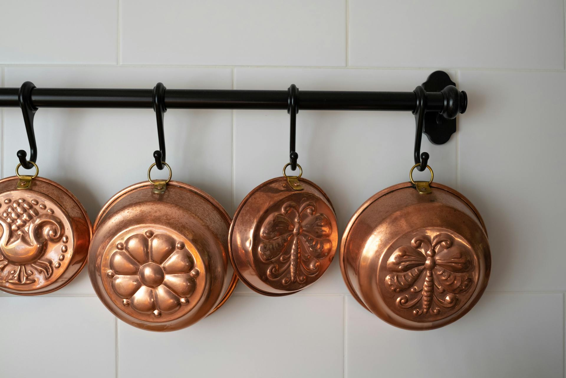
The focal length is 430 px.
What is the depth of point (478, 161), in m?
0.40
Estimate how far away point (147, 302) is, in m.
0.35
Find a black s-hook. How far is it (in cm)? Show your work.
Location: (159, 117)
Edges: (158, 83), (161, 169)
Size in pixels = sqrt((161 - 158)**2 + (169 - 83)**2) = 86 px
Real size ~ 7.0 cm
Depth = focal length * real size / size in pixels = 430 * 7.0 / 86 = 35.0 cm
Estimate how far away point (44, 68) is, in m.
0.39
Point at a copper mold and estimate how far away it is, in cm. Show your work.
Location: (416, 256)
Edges: (340, 242), (490, 268)
Size in pixels = sqrt((490 - 340)**2 + (268 - 242)**2) = 152 px
Real size ~ 12.4 cm
Depth = focal length * real size / size in pixels = 430 * 12.4 / 152 = 35.1 cm
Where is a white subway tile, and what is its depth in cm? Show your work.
Location: (334, 143)
Edges: (233, 134), (454, 153)
Size in pixels = sqrt((454 - 233)**2 + (153 - 134)**2) = 222 px
Real size ~ 20.0 cm
Depth = focal length * real size / size in pixels = 430 * 20.0 / 222 = 38.7 cm
